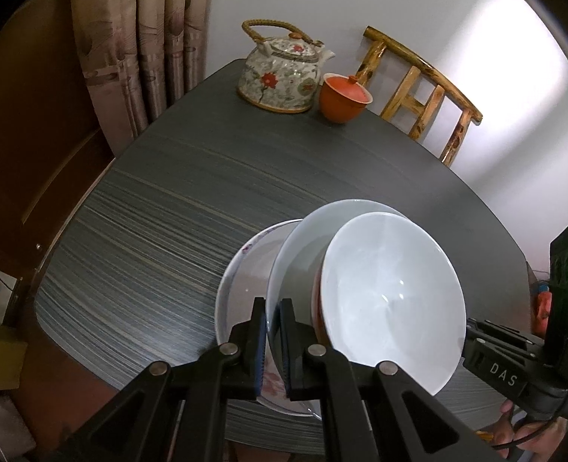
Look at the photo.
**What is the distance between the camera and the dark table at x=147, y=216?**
Estimated at 21 centimeters.

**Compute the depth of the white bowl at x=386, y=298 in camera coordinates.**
Roughly 14 centimeters from the viewpoint.

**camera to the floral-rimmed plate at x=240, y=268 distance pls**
The camera is 17 centimeters from the floral-rimmed plate at x=240, y=268.

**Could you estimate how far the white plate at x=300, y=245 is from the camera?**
It's 13 centimeters away.

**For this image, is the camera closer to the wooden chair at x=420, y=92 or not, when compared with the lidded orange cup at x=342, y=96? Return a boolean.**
False

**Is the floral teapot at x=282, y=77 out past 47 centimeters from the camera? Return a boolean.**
False

